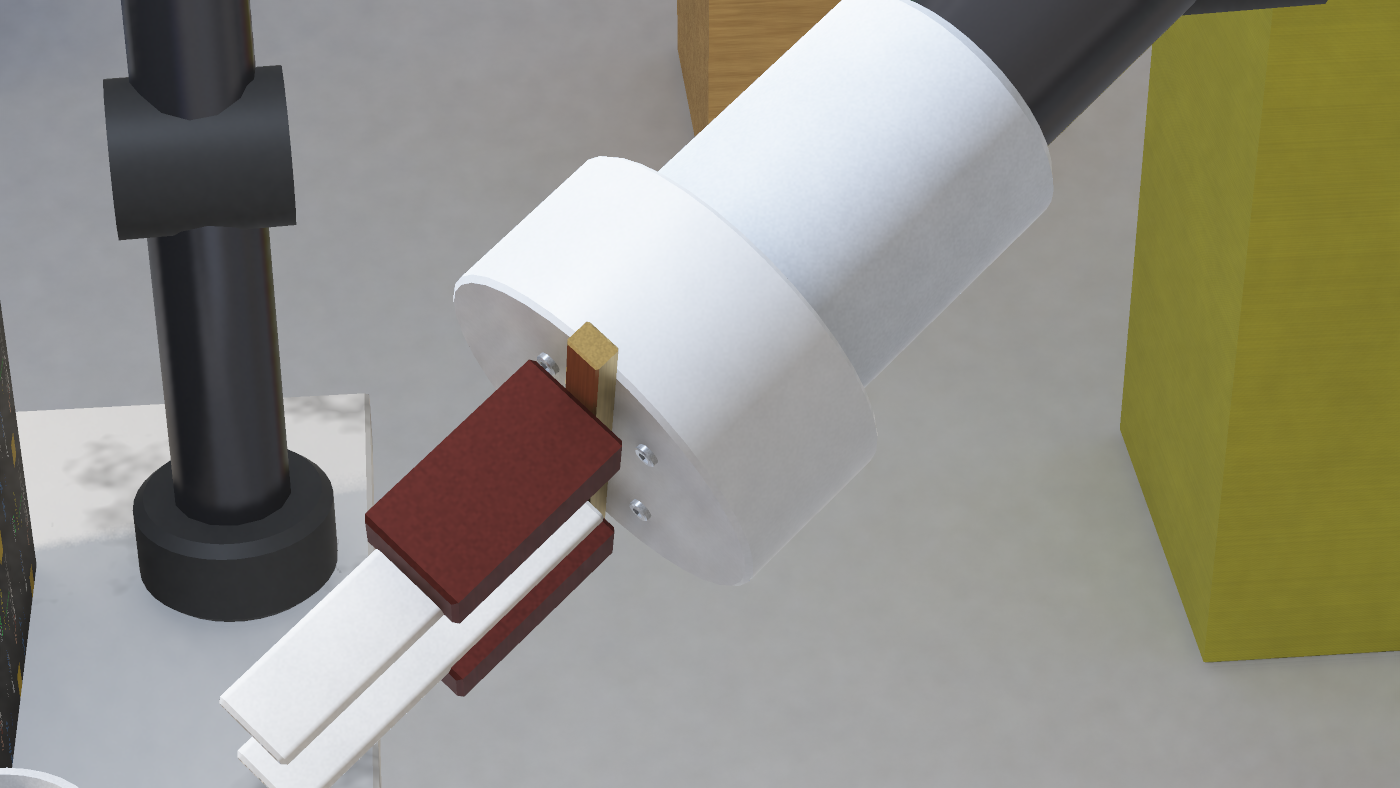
The 3D distance between the surface at (1362,750) and the surface at (1190,642) comes to 0.6 ft.
Straight-line distance, the surface at (314,476) to the surface at (995,227): 2.0 ft.
From the lens, the surface at (1362,750) is about 7.9 ft away.
The distance between the camera and the surface at (995,227) comes out to 2.2 ft.
